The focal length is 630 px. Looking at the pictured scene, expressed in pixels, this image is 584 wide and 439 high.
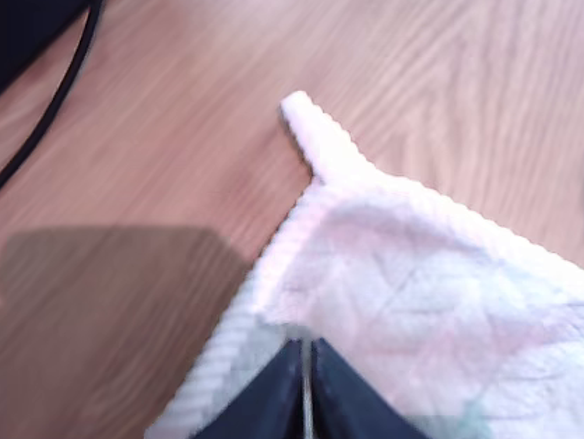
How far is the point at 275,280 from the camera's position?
0.236 meters

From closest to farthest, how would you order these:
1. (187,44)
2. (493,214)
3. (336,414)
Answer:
(336,414)
(493,214)
(187,44)

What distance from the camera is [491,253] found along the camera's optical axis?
0.244 meters

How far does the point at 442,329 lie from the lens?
0.767 ft

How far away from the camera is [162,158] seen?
0.260 metres

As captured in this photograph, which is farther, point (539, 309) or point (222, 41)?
point (222, 41)

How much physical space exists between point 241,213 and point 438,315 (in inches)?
3.36

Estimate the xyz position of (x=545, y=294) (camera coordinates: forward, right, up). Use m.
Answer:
(0.236, 0.094, -0.028)

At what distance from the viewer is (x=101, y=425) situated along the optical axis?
0.220 metres

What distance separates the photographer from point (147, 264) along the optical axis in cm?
24.3

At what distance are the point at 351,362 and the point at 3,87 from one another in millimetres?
185

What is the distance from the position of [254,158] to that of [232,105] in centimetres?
2.8

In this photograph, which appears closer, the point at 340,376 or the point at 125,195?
the point at 340,376

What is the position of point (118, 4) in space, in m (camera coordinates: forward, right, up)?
(0.291, -0.080, 0.099)

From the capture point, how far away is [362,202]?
25.3 cm

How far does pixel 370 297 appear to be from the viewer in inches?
9.38

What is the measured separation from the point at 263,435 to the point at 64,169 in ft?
0.645

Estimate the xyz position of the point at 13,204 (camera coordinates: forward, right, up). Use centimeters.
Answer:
(25.2, -11.1, 0.6)

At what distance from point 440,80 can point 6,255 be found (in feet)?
0.632

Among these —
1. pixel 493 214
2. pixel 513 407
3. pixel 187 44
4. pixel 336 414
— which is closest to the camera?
pixel 336 414

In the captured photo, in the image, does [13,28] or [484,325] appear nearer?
[484,325]

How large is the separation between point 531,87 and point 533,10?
1.64 inches

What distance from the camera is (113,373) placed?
0.227 meters
